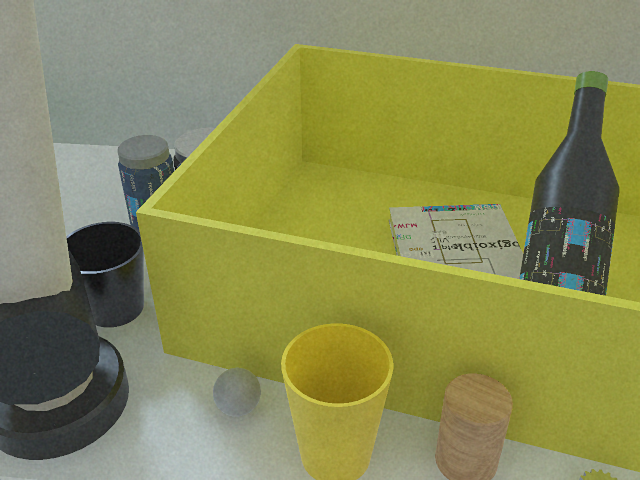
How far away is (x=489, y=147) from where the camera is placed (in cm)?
87.5

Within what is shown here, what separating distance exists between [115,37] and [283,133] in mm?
377

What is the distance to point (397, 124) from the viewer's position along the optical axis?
897mm

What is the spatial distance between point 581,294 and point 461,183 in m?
0.44

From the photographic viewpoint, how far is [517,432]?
0.59m

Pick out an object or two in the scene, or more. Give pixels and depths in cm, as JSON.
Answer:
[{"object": "cylinder", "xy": [472, 427], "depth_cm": 51.9}, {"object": "cup", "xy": [112, 285], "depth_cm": 67.2}]

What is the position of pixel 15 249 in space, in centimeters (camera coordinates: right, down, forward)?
(-21.6, 0.7, 49.0)

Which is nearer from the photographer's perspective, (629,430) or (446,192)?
(629,430)

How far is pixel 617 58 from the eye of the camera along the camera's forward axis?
100.3 cm

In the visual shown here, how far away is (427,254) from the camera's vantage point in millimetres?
775

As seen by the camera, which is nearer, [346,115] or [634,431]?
[634,431]

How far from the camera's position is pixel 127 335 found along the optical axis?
0.70m

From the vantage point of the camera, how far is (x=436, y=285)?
1.728 ft

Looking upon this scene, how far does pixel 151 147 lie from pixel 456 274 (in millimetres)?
407

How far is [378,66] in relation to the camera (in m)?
0.86

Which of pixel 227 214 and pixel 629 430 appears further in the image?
pixel 227 214

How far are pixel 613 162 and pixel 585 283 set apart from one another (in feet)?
0.99

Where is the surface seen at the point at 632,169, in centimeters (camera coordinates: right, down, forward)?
(37.8, -8.5, 83.3)
